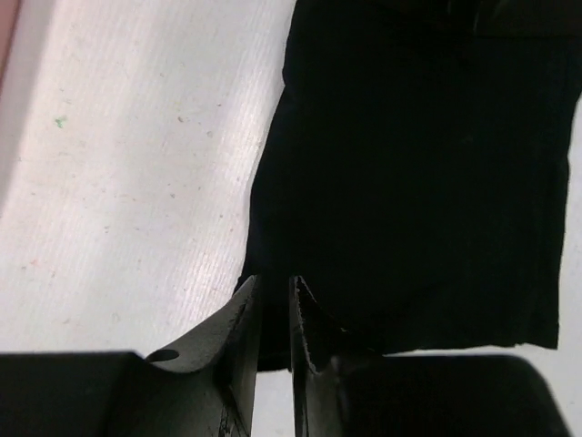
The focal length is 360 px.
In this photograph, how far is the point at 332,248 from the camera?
0.671 ft

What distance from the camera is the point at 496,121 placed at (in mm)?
199

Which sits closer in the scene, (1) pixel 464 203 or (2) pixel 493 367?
(2) pixel 493 367

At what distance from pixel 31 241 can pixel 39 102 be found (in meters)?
0.082

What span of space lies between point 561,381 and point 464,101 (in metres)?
0.187

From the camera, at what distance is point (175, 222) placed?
0.210m

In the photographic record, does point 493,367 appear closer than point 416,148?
Yes

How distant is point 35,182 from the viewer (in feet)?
0.678

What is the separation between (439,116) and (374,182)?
2.06 inches

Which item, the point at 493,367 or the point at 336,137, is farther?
the point at 336,137

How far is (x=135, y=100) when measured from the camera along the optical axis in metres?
0.203

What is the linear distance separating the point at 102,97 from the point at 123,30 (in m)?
0.040

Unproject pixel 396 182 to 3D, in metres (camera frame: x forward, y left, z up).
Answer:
(0.203, -0.057, 0.022)

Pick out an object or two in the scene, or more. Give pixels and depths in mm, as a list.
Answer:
- underwear (418, 182): 203 mm

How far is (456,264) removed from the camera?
20.9cm

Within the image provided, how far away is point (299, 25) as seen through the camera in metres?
0.195

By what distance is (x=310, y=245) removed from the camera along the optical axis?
0.670ft

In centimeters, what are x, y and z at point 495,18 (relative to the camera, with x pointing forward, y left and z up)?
(18.1, -10.2, 10.5)
